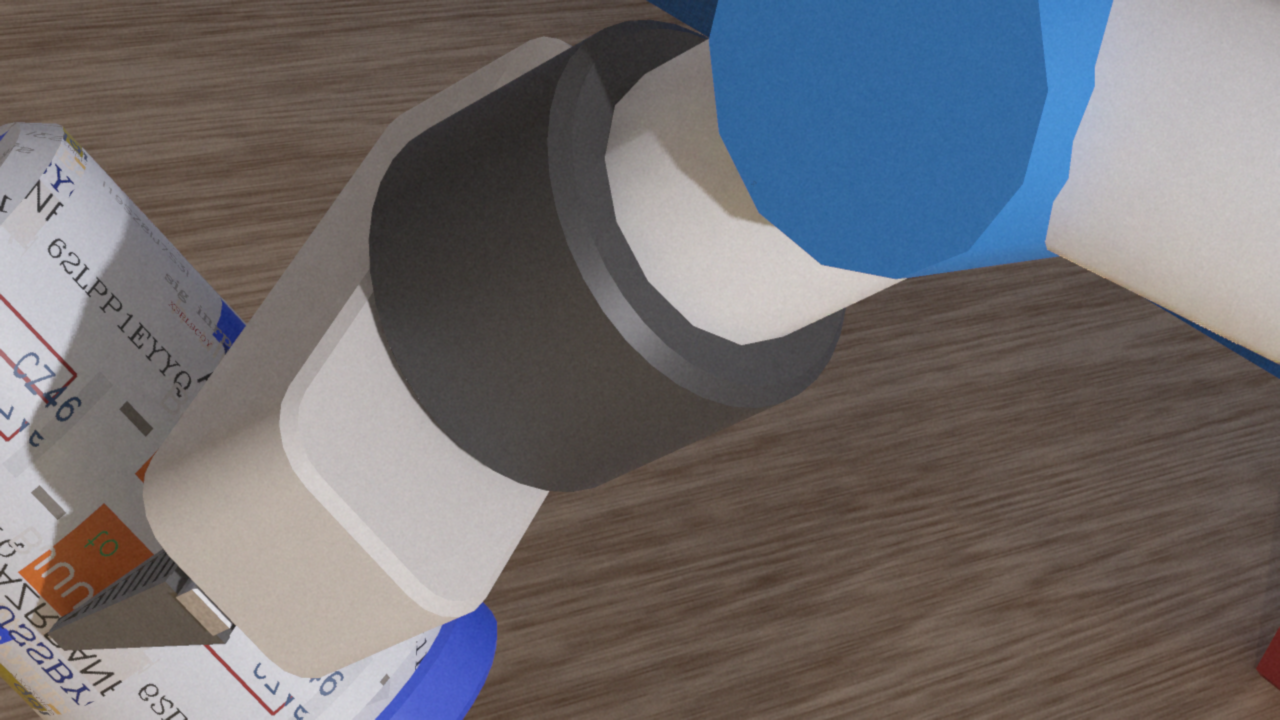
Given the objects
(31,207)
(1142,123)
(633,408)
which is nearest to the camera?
(1142,123)

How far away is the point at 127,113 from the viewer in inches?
118.66

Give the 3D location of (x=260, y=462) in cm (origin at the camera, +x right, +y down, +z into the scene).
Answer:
(-6.6, 1.8, 67.3)

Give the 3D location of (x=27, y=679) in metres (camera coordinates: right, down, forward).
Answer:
(-0.123, 0.064, 0.774)

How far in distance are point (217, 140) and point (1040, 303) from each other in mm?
771

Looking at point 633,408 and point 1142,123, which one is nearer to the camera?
point 1142,123

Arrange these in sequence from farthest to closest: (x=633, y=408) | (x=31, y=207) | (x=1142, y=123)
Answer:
(x=31, y=207) > (x=633, y=408) > (x=1142, y=123)

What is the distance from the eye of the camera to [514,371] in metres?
0.673

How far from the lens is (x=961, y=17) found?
59.6 centimetres

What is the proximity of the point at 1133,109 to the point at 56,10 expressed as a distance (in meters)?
2.600

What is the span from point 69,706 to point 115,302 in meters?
0.084

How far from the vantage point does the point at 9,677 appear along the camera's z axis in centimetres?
78.0

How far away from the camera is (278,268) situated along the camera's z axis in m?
2.893

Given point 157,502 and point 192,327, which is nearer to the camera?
point 157,502

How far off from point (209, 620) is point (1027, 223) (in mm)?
184

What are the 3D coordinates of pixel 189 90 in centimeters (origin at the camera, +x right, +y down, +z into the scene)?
(-36.0, -21.5, 309.0)

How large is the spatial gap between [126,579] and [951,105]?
21.5cm

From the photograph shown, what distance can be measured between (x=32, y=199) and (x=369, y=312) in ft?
0.302

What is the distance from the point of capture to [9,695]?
2307mm

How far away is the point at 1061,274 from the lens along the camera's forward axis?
3446mm

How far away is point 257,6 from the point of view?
3276 mm

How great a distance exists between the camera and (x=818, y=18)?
0.614m
